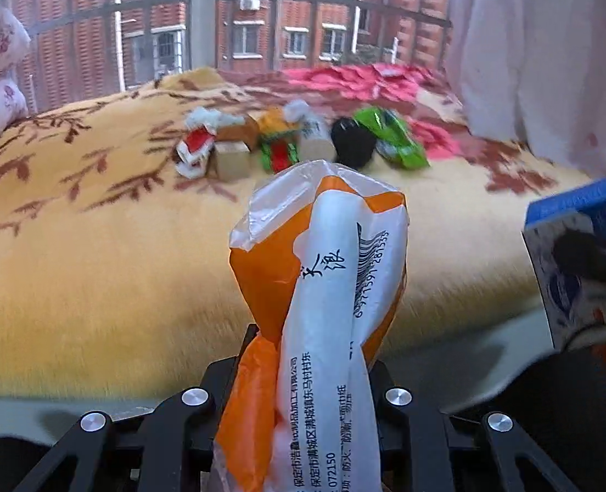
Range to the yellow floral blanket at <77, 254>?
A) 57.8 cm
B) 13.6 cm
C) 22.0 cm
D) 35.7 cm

C

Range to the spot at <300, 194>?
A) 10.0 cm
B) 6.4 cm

A

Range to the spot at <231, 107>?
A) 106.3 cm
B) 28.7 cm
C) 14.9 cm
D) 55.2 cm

D

